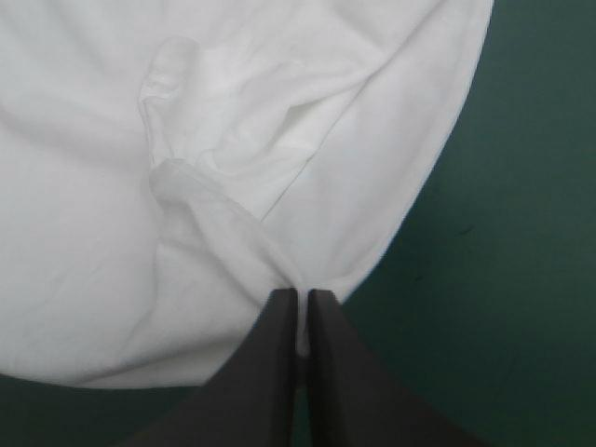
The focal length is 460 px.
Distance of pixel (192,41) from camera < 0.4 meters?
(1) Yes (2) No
(1) Yes
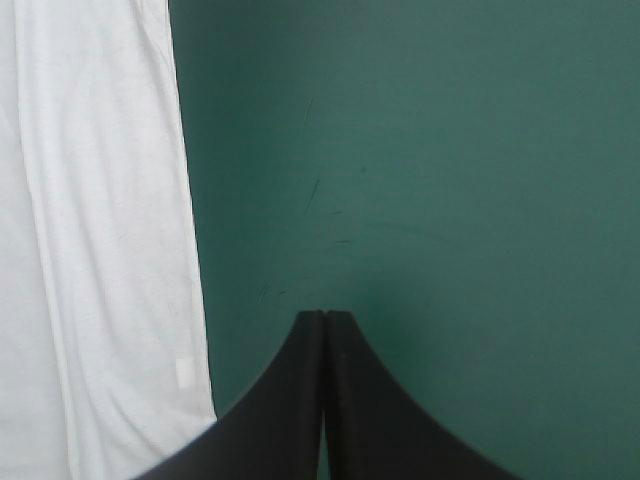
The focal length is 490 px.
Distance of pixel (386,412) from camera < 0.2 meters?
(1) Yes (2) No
(1) Yes
